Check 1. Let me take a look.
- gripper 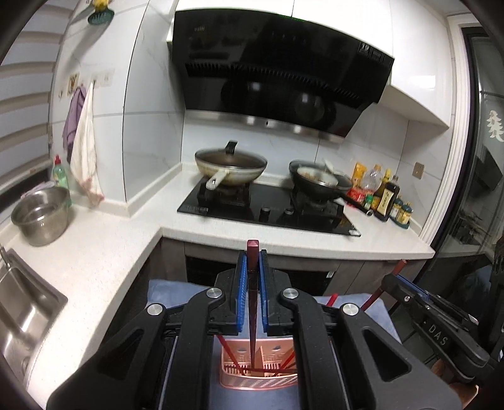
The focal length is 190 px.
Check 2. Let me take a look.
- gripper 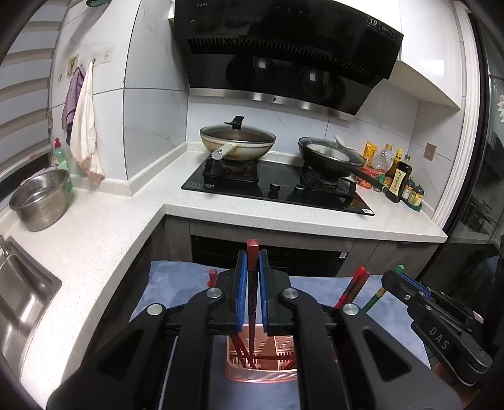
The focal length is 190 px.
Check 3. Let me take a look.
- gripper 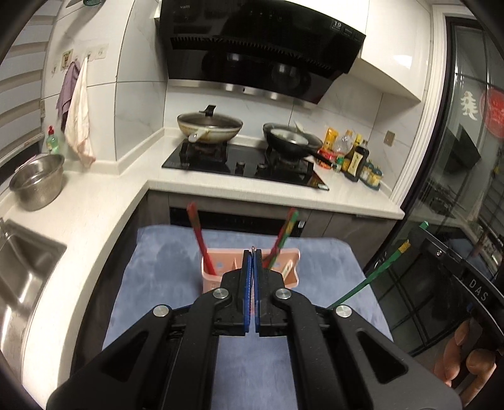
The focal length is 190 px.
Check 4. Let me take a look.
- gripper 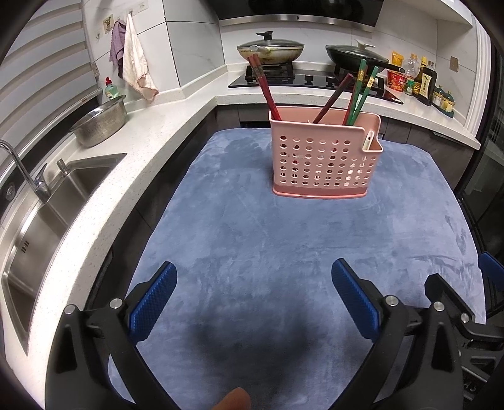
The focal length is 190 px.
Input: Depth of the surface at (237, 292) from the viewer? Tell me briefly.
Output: Estimated at 243 millimeters.
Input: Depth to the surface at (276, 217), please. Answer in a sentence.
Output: I'd say 319 millimeters.
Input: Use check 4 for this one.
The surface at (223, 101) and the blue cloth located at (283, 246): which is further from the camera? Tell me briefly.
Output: Probably the surface at (223, 101).
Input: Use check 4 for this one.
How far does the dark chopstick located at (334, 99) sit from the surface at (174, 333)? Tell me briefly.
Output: Estimated: 374 millimeters.
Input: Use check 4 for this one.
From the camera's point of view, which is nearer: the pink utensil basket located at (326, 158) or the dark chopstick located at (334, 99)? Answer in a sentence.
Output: The dark chopstick is closest.
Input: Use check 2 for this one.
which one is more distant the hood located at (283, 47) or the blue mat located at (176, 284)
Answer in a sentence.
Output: I'd go with the hood.
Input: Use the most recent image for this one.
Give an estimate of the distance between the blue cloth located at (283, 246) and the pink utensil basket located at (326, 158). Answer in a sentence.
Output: It comes to 147 millimeters.
